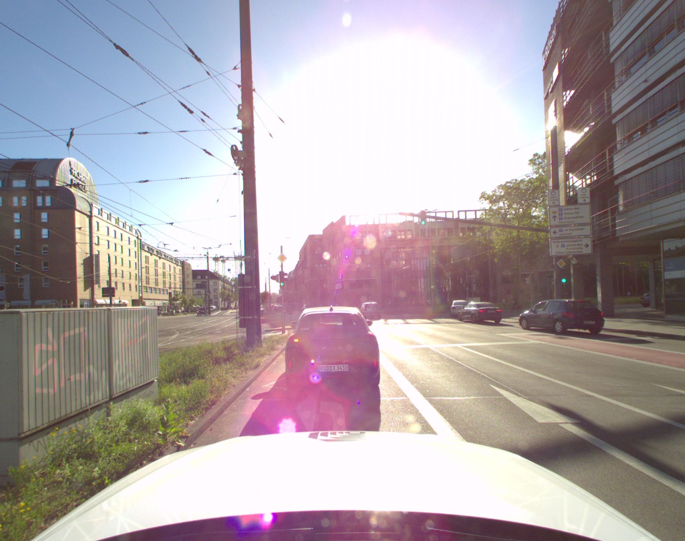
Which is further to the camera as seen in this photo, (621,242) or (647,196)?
(621,242)

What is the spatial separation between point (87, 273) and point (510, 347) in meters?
73.0

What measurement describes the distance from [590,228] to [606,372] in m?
21.7

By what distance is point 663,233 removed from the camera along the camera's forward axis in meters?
17.8

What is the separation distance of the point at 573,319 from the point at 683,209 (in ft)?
21.8

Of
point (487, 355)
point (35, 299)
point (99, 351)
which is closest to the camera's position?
point (99, 351)

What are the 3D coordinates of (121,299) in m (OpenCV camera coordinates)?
(-49.44, 6.60, 76.06)

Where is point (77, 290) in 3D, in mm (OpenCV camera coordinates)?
(-45758, 3450, 58528)

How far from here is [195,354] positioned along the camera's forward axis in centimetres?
1076

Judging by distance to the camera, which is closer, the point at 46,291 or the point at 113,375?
the point at 113,375

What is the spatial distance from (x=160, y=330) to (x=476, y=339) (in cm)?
1151

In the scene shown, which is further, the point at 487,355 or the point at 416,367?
the point at 487,355

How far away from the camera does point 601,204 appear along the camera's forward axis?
23.4 meters

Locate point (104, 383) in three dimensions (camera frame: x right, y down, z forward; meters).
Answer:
(-2.76, 1.29, 3.85)

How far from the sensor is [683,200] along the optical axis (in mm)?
15367

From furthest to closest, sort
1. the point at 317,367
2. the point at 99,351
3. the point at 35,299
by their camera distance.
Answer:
the point at 35,299, the point at 317,367, the point at 99,351

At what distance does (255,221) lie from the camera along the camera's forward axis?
11.2 m

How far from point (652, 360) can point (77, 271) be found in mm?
73636

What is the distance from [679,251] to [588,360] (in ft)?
49.2

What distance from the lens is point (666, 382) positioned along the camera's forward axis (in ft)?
20.4

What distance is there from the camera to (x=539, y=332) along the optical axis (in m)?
15.7

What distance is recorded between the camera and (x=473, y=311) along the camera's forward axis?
23.6m

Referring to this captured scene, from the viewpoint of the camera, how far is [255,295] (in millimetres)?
10557
